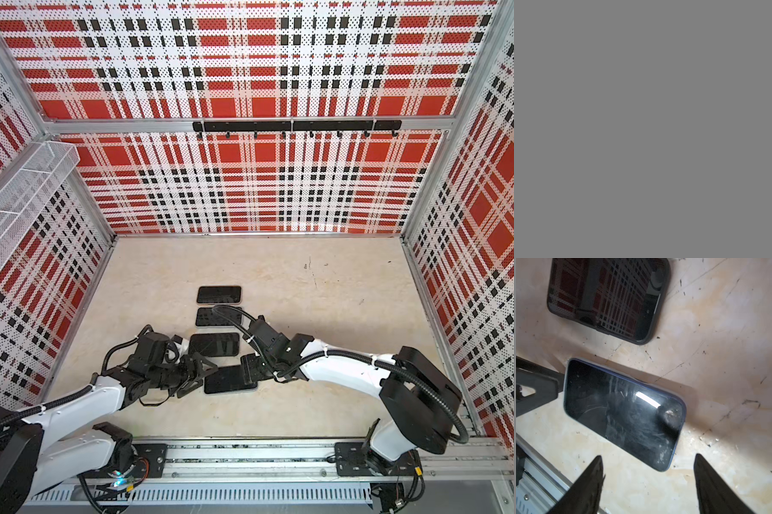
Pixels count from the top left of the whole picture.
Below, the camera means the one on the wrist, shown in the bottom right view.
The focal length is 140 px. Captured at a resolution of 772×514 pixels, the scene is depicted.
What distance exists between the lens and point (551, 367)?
0.206m

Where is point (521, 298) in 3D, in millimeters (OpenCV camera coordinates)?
(-180, -122, 213)

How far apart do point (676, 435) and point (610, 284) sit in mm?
153

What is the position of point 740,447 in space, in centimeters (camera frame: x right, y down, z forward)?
(8.4, 5.0, 12.4)

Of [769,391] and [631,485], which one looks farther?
[631,485]

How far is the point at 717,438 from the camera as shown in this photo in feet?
0.428

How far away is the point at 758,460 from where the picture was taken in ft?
0.392

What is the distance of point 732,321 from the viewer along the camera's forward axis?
115 millimetres

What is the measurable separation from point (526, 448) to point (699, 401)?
11.35 inches

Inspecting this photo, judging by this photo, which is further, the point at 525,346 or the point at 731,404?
the point at 525,346

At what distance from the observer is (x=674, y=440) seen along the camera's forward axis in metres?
0.136

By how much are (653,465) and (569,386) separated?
13.2 centimetres

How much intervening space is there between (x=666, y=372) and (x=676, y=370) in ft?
0.033

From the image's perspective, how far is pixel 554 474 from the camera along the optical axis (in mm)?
228

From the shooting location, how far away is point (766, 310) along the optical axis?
105 mm

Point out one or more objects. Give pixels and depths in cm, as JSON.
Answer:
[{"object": "black case", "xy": [610, 298], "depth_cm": 14.5}]

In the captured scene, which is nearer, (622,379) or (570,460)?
(622,379)

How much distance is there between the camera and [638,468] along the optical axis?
16.8 centimetres
